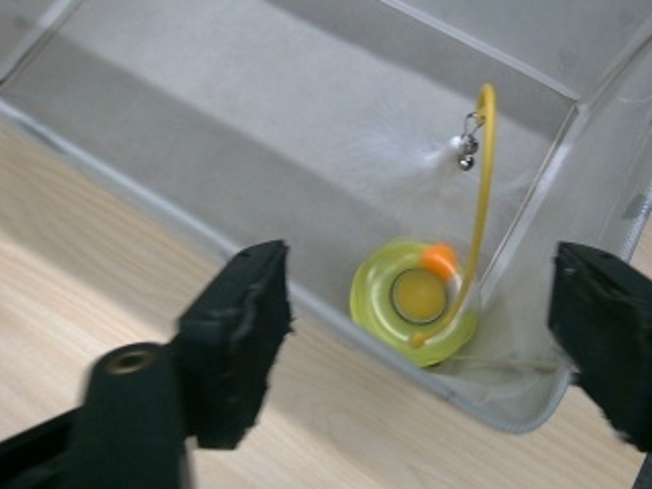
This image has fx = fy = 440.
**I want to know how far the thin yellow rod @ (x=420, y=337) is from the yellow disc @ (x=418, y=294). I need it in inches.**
That's roughly 1.1 inches.

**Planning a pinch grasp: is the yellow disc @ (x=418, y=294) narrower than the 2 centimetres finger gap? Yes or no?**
No

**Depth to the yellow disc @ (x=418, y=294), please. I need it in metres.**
I'd estimate 0.299 metres.

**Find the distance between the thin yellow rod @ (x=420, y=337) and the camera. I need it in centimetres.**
I'd estimate 29.2 centimetres.

